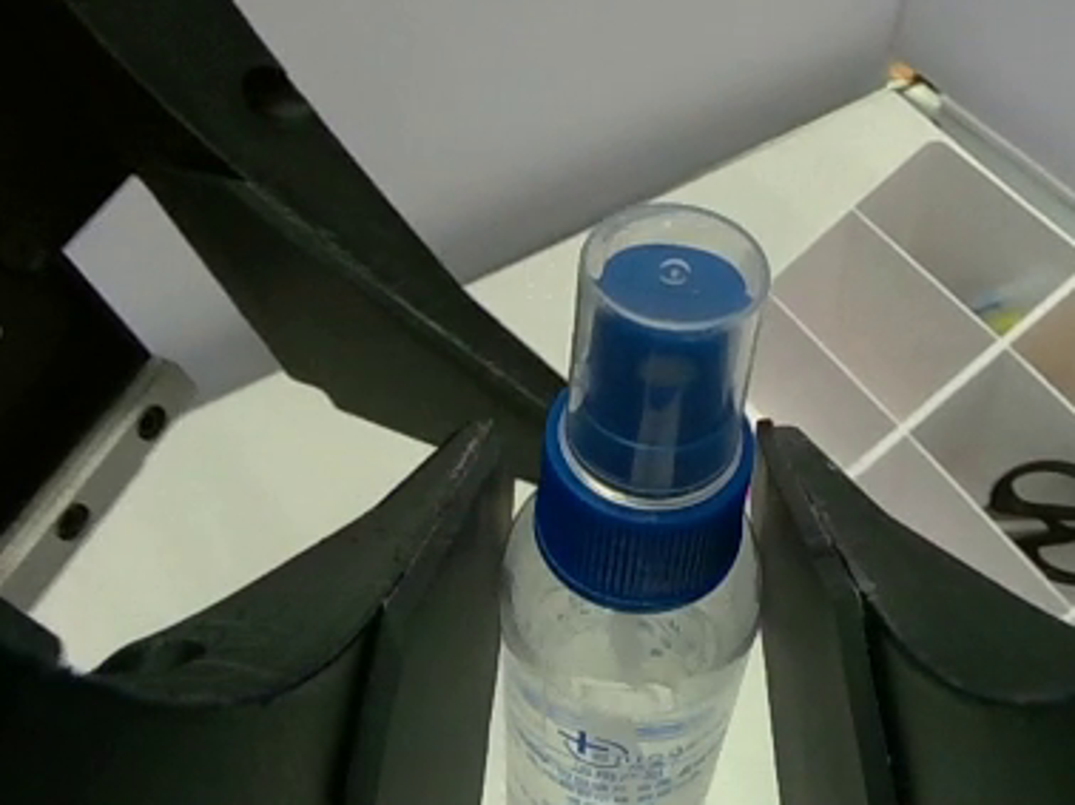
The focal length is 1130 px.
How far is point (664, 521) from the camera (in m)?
0.106
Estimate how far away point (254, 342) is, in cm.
59.6
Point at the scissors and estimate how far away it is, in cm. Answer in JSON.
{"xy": [1070, 524], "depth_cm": 45.6}
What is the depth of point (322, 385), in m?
0.185
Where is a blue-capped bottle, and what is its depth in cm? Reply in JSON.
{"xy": [627, 610], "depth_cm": 11.3}
